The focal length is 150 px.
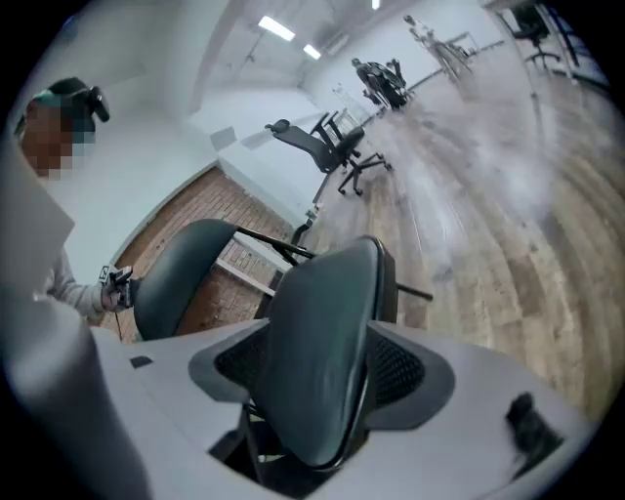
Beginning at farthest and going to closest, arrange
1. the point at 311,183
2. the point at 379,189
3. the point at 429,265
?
the point at 311,183, the point at 379,189, the point at 429,265

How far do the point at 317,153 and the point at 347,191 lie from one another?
61.1 cm

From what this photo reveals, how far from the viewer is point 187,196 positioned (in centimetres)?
128.0

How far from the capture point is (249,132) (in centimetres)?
196.5

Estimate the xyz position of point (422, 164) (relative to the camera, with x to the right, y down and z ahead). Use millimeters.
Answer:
(858, -672, 931)

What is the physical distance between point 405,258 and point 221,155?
2.139 meters

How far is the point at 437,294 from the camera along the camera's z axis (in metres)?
0.441

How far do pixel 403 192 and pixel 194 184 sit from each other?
209.5 cm

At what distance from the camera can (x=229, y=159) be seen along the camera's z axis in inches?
59.80

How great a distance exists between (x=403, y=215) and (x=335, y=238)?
0.611 m

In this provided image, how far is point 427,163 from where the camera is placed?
35.03 inches

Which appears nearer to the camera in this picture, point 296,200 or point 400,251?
point 400,251

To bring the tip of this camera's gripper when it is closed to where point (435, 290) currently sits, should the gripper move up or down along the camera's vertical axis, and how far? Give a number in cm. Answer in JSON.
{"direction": "down", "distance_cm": 10.3}

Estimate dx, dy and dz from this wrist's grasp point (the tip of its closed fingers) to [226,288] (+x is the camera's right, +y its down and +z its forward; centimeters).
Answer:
(-90.5, 35.7, 126.6)

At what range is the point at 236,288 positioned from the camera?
4.741 feet

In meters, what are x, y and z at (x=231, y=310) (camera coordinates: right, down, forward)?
(-0.845, 0.627, 1.342)

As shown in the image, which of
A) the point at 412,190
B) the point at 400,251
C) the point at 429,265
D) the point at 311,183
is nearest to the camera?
the point at 429,265

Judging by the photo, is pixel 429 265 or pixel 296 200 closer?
pixel 429 265

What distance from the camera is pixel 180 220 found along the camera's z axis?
117.9 centimetres

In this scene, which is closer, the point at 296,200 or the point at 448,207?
the point at 448,207

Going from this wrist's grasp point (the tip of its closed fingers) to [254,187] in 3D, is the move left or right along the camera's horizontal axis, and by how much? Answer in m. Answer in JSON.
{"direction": "left", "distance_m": 0.762}

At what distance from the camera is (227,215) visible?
1.540 m

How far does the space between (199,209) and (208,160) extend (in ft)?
2.095

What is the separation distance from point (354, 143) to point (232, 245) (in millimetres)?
1628

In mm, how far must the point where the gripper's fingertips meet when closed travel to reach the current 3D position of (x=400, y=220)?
911

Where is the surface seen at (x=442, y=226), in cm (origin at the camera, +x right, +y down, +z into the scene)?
(60.6, -10.8, 56.8)

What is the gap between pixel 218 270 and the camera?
4.513ft
